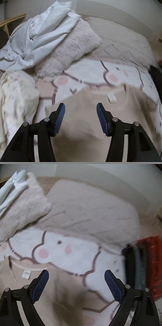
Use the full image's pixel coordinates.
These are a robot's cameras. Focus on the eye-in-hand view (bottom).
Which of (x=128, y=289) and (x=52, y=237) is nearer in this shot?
(x=128, y=289)

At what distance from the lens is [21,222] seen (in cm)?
26.9

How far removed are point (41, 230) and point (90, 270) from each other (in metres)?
0.294

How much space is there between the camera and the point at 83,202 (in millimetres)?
357

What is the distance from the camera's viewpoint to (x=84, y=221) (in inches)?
14.26

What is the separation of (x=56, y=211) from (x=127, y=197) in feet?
2.517

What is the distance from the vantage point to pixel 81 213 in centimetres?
35.6

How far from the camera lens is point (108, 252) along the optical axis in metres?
0.374

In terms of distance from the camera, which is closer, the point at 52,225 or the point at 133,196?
the point at 52,225

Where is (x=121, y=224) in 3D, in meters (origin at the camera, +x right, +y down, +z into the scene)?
(0.232, -0.121, 0.381)

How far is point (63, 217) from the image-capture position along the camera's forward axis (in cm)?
34.7

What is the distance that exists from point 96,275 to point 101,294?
0.084m

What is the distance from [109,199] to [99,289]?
0.483 metres

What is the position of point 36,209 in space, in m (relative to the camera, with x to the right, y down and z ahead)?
(-0.200, -0.168, 0.280)

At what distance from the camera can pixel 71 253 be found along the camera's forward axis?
0.318 m

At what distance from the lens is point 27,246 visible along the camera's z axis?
27.9 centimetres

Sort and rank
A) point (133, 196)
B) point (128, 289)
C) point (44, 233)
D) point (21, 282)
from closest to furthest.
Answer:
point (128, 289), point (21, 282), point (44, 233), point (133, 196)
